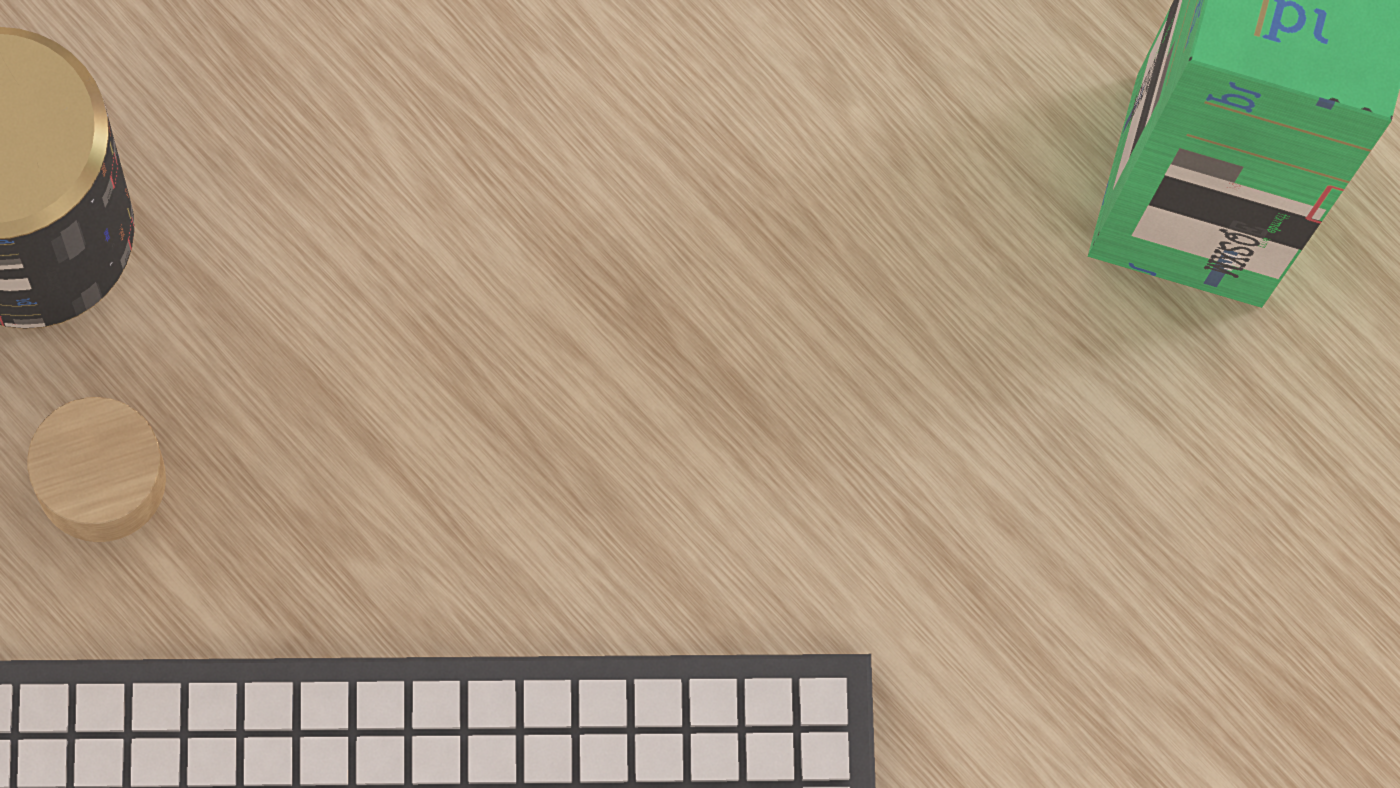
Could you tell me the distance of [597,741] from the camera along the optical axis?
1.28 metres

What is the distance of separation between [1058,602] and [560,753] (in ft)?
0.61

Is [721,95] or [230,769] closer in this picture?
[230,769]

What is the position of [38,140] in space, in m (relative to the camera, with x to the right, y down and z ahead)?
(-0.217, -0.083, 1.226)

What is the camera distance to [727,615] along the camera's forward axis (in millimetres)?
1309

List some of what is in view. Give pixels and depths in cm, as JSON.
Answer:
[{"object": "cylinder", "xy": [97, 469], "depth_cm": 128.2}]

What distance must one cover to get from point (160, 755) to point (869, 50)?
36.4 centimetres

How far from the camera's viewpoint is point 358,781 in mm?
1268

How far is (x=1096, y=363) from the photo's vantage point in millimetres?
1342

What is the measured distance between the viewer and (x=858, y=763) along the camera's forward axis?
1283mm

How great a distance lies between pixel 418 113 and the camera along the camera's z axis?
1.35 m

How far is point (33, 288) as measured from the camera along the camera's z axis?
4.183ft

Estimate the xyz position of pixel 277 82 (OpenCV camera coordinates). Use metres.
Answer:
(-0.153, -0.113, 1.353)

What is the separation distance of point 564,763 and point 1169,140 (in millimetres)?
293

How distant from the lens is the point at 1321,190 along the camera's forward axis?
123.0 centimetres

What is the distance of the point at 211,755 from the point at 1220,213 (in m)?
0.39

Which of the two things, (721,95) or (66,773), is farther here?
(721,95)
